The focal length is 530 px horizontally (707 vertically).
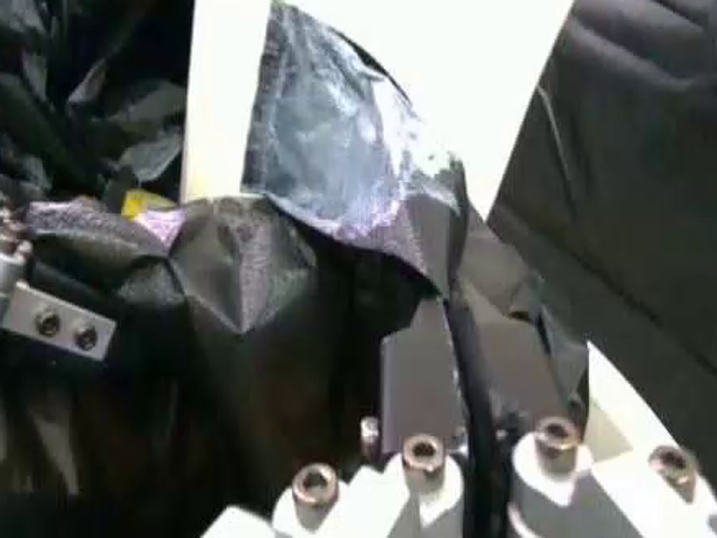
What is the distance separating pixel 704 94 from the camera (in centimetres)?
28.1

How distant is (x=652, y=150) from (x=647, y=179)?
1.3cm

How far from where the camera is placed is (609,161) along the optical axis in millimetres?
320

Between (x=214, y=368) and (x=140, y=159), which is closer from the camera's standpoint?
(x=214, y=368)

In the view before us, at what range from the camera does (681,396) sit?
304 mm

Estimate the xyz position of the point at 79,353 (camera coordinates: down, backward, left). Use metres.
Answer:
(0.017, -0.145, 0.074)

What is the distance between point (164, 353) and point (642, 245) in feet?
0.903

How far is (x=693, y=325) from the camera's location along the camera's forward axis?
0.969ft

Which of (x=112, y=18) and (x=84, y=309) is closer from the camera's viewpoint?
(x=84, y=309)

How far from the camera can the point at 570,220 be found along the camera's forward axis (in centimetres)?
34.1

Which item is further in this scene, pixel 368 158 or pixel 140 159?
pixel 140 159

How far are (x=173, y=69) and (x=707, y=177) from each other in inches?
23.13

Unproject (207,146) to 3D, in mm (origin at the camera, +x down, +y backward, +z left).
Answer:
(-111, -667, 183)

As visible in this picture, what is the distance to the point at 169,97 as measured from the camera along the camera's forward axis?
26.80 inches

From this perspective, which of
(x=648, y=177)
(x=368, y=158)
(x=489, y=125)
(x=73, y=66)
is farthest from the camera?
(x=73, y=66)

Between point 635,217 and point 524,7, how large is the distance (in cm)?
13.5

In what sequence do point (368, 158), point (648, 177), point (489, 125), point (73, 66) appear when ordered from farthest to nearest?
point (73, 66), point (489, 125), point (648, 177), point (368, 158)

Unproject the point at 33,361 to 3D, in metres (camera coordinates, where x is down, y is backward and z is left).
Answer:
(0.019, -0.145, 0.086)

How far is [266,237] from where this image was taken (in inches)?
5.99

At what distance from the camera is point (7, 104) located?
0.595 meters

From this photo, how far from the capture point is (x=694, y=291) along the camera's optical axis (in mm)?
293

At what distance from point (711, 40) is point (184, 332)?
287 mm

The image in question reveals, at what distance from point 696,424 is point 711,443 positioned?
0.037 ft
